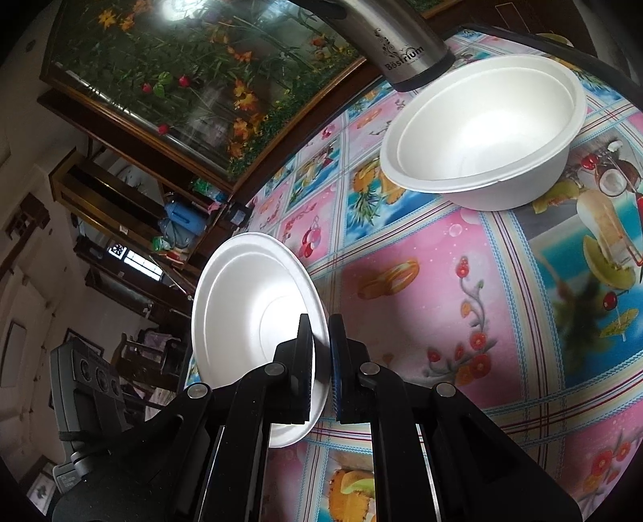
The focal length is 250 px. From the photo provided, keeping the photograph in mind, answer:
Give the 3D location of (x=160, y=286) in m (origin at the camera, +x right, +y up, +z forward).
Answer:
(-2.530, -0.382, 3.380)

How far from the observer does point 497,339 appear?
0.095 metres

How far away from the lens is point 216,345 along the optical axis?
0.577 feet

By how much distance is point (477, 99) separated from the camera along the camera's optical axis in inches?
5.27

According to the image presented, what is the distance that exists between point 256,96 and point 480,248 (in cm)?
130.6

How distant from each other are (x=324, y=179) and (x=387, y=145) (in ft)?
0.678

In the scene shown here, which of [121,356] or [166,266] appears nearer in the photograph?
[121,356]

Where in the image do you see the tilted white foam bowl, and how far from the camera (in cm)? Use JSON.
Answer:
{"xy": [249, 313], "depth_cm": 18.9}

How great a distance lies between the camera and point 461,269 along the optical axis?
131mm

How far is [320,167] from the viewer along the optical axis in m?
0.398

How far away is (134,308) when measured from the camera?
396.1 centimetres

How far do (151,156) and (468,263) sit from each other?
1896 mm

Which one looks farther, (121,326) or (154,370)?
(121,326)

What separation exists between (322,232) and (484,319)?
0.202m

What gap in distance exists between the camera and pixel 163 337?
3.230 m

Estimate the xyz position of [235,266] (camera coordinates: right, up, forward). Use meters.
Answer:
(-0.060, -0.003, 0.173)

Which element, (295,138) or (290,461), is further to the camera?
(295,138)

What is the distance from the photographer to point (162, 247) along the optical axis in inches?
73.41
